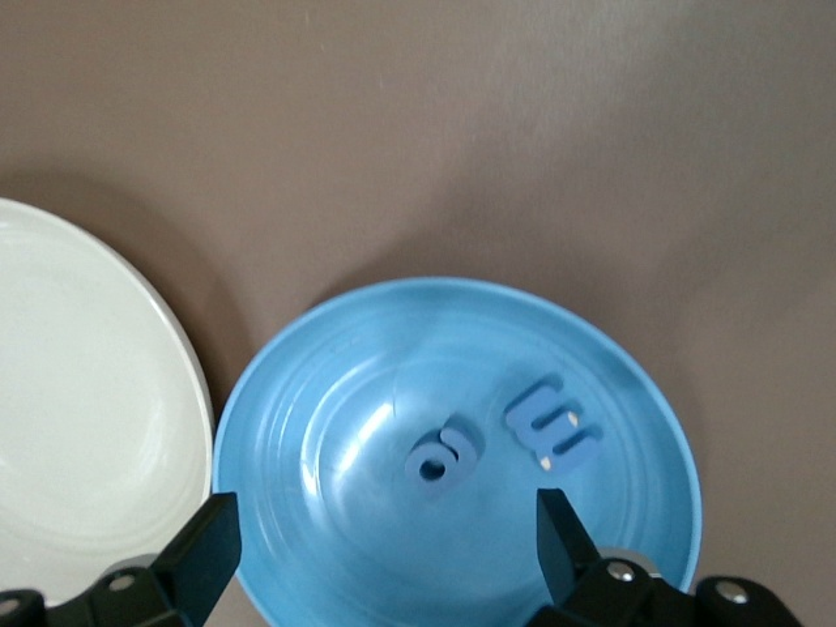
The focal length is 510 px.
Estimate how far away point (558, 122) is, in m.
0.191
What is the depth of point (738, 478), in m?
0.210
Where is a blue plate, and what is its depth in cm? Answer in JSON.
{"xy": [393, 434], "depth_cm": 22.6}
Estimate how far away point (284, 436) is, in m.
0.230
